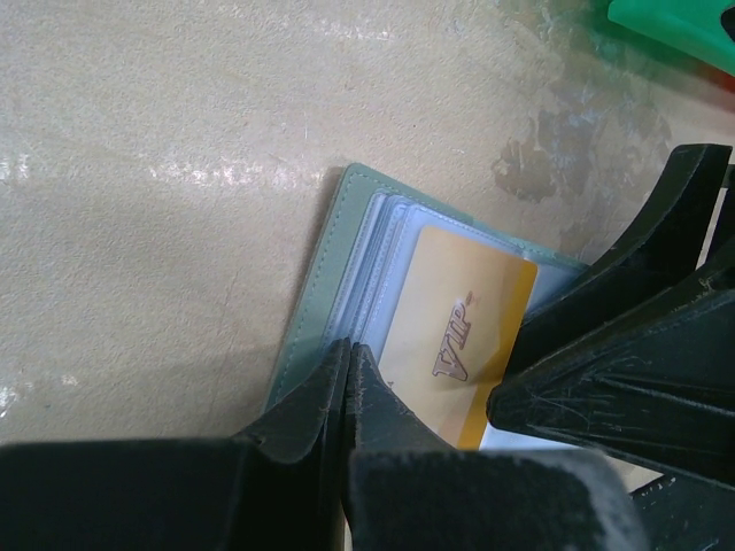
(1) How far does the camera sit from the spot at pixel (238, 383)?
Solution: 0.144 meters
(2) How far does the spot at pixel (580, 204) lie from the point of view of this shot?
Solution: 0.210 meters
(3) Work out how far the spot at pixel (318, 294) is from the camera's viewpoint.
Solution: 0.149 meters
